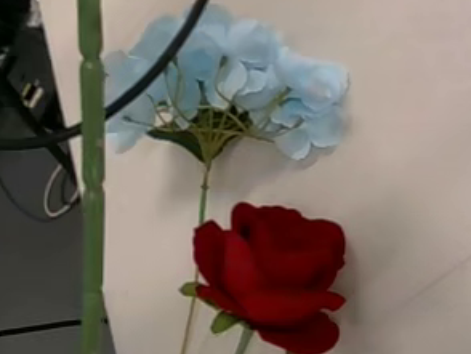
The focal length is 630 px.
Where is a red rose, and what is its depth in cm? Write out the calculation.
Position in the image: (282, 276)
Edge pixels: (262, 338), (274, 208)
Apparent size = √((274 − 262)² + (338 − 208)²) = 131 px
True size ≈ 7.1 cm
Depth = focal length × true size ÷ apparent size = 630 × 7.1 ÷ 131 = 34.1 cm
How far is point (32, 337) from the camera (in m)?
1.897
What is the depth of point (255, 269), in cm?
32.8
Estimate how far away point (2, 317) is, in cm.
205.4
